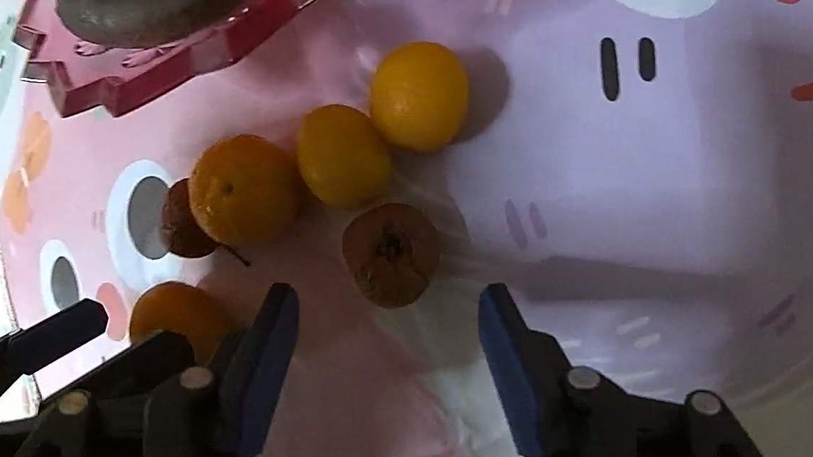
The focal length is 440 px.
For someone opposite the camera, to bring the shrivelled brown fruit at x=392, y=250 closer to the brown wrinkled fruit at x=181, y=237, should I say move it to your right or left?
Right.
Which side edge, right or left, would the brown wrinkled fruit at x=181, y=237 leave the frame through if it took the shortest horizontal path out?
Left.
